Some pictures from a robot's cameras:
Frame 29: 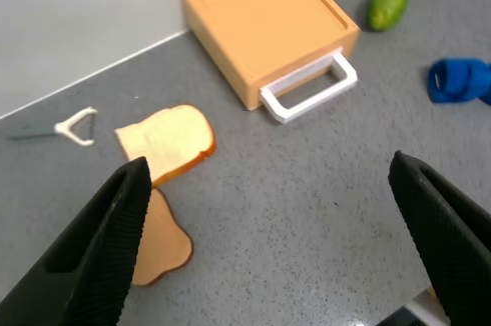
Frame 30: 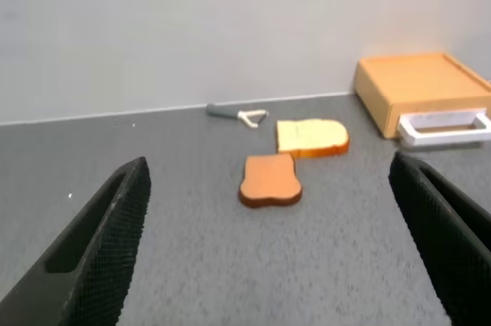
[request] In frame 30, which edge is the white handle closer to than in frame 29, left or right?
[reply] right
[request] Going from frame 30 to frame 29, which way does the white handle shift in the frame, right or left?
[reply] left
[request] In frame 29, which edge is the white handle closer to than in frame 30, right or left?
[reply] left
